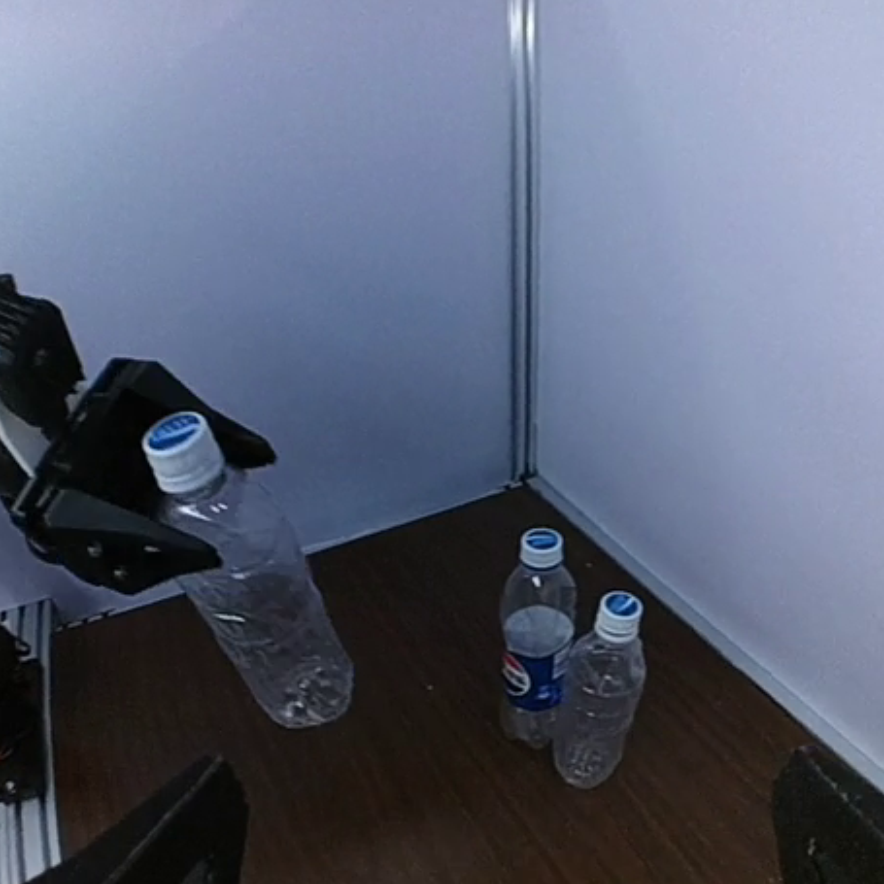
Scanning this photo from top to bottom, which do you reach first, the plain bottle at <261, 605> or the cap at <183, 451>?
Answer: the cap
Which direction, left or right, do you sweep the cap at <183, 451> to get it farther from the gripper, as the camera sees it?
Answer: left
